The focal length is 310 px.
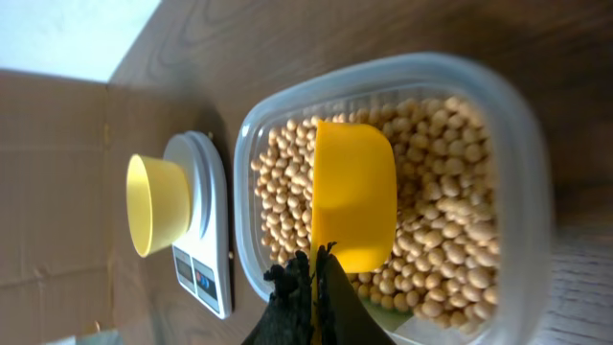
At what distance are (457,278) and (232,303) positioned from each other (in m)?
0.314

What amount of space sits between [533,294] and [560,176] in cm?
7.3

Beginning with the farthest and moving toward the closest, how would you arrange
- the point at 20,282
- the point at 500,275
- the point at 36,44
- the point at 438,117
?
1. the point at 20,282
2. the point at 36,44
3. the point at 438,117
4. the point at 500,275

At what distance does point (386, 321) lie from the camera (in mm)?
134

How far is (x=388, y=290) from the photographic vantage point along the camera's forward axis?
14.0cm

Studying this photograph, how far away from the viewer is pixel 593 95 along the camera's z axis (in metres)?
0.124

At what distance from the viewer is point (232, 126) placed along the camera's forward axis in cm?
35.7

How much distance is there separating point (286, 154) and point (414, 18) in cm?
11.1

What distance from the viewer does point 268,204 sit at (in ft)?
0.644

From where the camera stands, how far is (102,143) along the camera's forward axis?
100.9 cm

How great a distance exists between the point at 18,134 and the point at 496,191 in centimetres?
118.3

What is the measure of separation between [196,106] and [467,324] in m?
0.414

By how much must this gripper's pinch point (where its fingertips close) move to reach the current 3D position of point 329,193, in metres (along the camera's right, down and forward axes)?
(0.009, -0.027, 0.016)

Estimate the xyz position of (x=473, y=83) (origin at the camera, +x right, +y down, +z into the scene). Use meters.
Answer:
(0.054, -0.028, 0.098)

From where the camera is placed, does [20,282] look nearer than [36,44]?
No

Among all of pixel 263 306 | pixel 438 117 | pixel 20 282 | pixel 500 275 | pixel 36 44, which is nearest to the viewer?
pixel 500 275

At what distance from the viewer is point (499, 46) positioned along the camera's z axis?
0.490 feet

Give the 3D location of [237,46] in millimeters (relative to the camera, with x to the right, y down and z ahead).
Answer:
(-74, -139, 346)

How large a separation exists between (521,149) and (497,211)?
2.3 centimetres

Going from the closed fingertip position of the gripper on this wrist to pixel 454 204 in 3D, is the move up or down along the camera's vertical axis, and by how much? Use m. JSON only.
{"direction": "up", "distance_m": 0.022}

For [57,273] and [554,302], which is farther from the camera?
[57,273]

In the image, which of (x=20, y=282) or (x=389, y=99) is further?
(x=20, y=282)

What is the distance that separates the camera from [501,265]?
0.321ft

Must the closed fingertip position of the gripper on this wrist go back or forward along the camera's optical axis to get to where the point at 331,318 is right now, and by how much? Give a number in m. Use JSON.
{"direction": "back", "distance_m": 0.032}

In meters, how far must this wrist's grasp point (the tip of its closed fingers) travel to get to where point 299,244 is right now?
0.086

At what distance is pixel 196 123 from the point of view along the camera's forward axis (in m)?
0.437

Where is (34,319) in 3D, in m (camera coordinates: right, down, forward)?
(-0.789, 0.437, 0.907)
